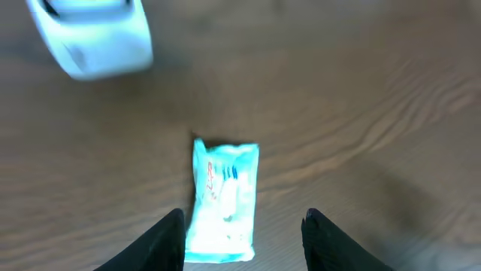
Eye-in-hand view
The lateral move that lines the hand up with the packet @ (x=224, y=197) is 0.019 m left.
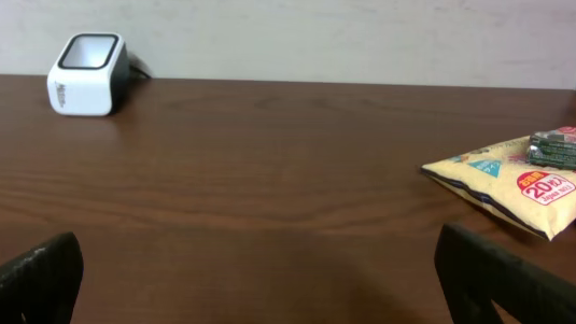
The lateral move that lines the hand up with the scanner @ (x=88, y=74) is 0.218 m left.
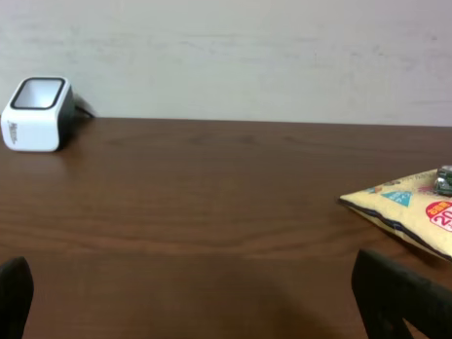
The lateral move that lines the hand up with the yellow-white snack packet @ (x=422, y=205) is 0.242 m right.
